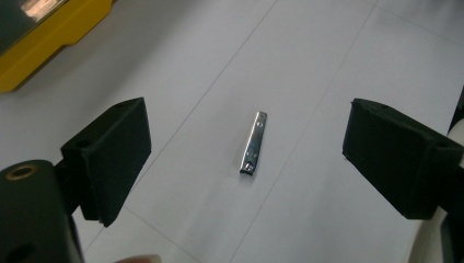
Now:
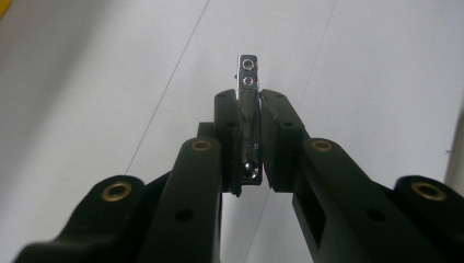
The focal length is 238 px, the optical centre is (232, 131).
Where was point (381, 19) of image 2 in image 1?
[385, 68]
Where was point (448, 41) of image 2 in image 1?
[438, 93]
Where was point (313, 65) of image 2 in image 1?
[325, 92]
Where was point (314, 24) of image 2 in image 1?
[331, 63]
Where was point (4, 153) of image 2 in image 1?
[79, 114]
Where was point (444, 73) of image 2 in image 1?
[432, 118]
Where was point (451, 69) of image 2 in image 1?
[438, 115]
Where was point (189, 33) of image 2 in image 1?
[233, 53]
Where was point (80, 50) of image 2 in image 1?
[149, 51]
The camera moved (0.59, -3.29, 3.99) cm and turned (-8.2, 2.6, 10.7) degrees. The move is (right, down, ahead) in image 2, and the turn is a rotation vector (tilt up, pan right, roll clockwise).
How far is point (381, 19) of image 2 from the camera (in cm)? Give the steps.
Match in image 1: (385, 68)
Lens distortion: small
Corrected for the turn = (385, 68) rotated by (8.2, -2.6, -10.7) degrees = (361, 4)
Disparity in x = 361 − 381 = -20 px
Pixels from centre = 361 − 232 = 129 px
Depth = (focal length × move right − pixels from centre × move ahead) ÷ disparity = (238 × 0.59 − 129 × 3.99) ÷ (-20) = (140.42 − 514.71) ÷ (-20) = -374.29 ÷ (-20) = 18.7 cm
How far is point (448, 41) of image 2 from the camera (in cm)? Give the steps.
Match in image 1: (438, 93)
Lens distortion: small
Corrected for the turn = (438, 93) rotated by (8.2, -2.6, -10.7) degrees = (415, 22)
Disparity in x = 415 − 448 = -33 px
Pixels from centre = 415 − 232 = 183 px
Depth = (focal length × move right − pixels from centre × move ahead) ÷ disparity = (238 × 0.59 − 183 × 3.99) ÷ (-33) = (140.42 − 730.17) ÷ (-33) = -589.75 ÷ (-33) = 17.9 cm
